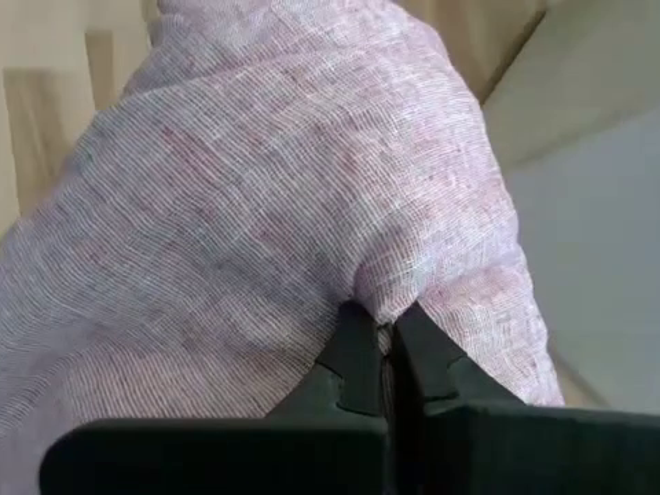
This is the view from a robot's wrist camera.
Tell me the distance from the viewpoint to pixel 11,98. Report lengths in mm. 237 mm
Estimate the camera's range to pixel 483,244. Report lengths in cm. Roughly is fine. 11 cm
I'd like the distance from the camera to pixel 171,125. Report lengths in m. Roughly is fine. 0.10 m
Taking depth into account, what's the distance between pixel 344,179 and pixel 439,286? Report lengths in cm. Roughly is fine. 3 cm
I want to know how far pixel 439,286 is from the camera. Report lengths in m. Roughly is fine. 0.11 m
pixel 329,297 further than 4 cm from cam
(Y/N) Y
